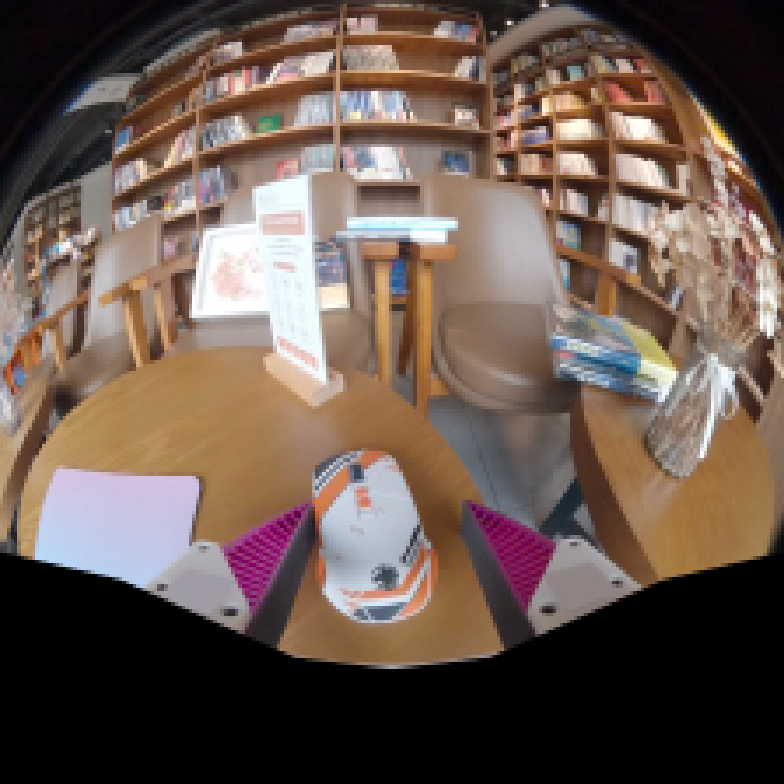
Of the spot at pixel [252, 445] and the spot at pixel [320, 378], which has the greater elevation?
It's the spot at pixel [320, 378].

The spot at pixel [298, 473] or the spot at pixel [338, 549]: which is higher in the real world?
The spot at pixel [338, 549] is higher.

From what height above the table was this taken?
The camera is at 188 mm.

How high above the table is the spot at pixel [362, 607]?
Its height is 31 mm.

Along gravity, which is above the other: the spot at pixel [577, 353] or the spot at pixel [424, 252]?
The spot at pixel [424, 252] is higher.

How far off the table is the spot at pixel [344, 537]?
It's 57 mm up.

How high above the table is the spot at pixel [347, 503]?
It's 63 mm up.

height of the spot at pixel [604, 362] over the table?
It's 30 mm up.

